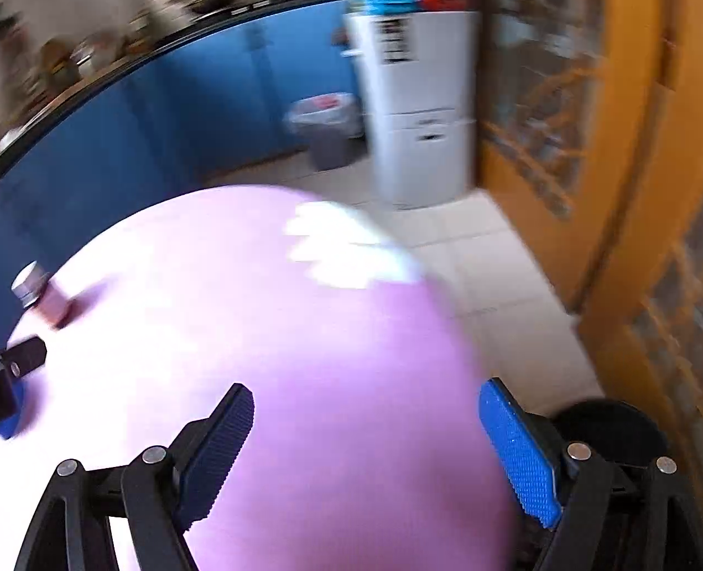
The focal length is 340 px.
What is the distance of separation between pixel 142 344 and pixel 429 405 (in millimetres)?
208

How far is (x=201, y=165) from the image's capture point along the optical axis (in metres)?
1.56

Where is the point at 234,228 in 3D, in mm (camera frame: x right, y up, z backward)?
(-104, 51, -287)

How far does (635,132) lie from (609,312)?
40.0 cm

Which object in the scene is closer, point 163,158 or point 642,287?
point 642,287

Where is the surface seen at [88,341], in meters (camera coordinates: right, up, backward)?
(-0.237, -0.048, -0.235)

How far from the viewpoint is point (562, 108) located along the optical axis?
0.60 m

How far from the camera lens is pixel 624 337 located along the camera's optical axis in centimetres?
55.3

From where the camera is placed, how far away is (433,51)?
2.535ft

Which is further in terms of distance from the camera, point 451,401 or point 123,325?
point 123,325

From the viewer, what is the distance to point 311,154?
1.44m

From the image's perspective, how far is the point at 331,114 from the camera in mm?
1255

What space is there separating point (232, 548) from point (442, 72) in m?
1.08

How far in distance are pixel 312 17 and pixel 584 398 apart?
1.66 m

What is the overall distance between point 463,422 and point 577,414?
0.20 metres

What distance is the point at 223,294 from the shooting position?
237 mm

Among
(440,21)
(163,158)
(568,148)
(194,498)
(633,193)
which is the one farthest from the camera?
(163,158)

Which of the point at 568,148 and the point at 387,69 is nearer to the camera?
the point at 568,148

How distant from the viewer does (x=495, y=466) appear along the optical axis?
0.13 metres

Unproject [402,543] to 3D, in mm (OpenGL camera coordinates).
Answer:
(22, -116, -120)

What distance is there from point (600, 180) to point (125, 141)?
4.506 ft

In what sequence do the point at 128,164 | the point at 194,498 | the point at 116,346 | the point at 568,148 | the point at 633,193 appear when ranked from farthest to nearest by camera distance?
the point at 128,164 → the point at 568,148 → the point at 633,193 → the point at 116,346 → the point at 194,498

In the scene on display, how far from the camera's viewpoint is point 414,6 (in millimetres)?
650
